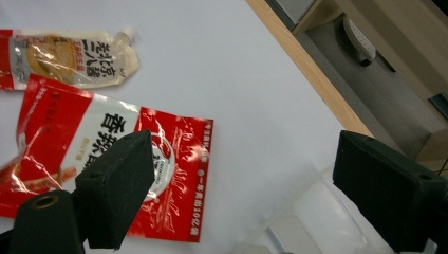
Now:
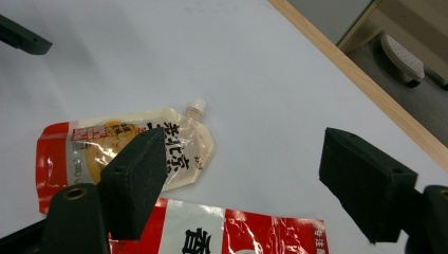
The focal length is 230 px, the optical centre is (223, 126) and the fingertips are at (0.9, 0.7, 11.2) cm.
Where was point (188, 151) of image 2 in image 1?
[115, 64]
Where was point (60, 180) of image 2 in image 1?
[4, 67]
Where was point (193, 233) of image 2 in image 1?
[112, 116]
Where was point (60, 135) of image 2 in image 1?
[4, 36]
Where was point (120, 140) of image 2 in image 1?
[57, 47]
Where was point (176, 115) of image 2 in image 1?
[109, 37]
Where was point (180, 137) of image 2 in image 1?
[110, 54]
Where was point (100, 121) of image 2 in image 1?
[41, 32]
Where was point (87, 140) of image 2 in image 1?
[27, 42]
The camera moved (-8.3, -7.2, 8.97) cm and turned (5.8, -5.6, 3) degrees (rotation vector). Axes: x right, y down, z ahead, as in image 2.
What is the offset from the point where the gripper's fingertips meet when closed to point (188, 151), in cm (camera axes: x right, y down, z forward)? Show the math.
Same point in image 1: (115, 64)
Lens distortion: small
Corrected for the turn = (115, 64) rotated by (-5.8, 5.6, -3) degrees = (141, 95)
Parallax in y = 95 − 151 = -56 px
Pixels from centre = 95 − 126 = -31 px
Depth = (focal length × move down − pixels from centre × move ahead) / parallax = (230 × (-7.2) − (-31) × 8.97) / (-56) = (-1656 − (-278.07)) / (-56) = -1377.93 / (-56) = 24.6 cm
Right of the camera = (x − centre x) × depth / focal length = (188 − 223) × 24.6 / 230 = -3.7 cm
Down from the camera = (y − centre y) × depth / focal length = (151 − 126) × 24.6 / 230 = 2.7 cm
Offset = (right, down, depth) − fingertips = (-3.7, 2.7, 24.6) − (0.9, 0.7, 11.2) = (-4.6, 2.0, 13.4) cm
Is that point where the fingertips would close? no
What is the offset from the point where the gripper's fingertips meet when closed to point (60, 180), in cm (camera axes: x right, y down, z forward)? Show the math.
Same point in image 1: (4, 67)
Lens distortion: small
Corrected for the turn = (4, 67) rotated by (-5.8, 5.6, -3) degrees = (45, 105)
Parallax in y = 105 − 180 = -75 px
Pixels from centre = 105 − 126 = -21 px
Depth = (focal length × move down − pixels from centre × move ahead) / parallax = (230 × (-7.2) − (-21) × 8.97) / (-75) = (-1656 − (-188.37)) / (-75) = -1467.63 / (-75) = 19.6 cm
Right of the camera = (x − centre x) × depth / focal length = (60 − 223) × 19.6 / 230 = -13.9 cm
Down from the camera = (y − centre y) × depth / focal length = (180 − 126) × 19.6 / 230 = 4.6 cm
Offset = (right, down, depth) − fingertips = (-13.9, 4.6, 19.6) − (0.9, 0.7, 11.2) = (-14.8, 3.9, 8.4) cm
Is that point where the fingertips would close? no
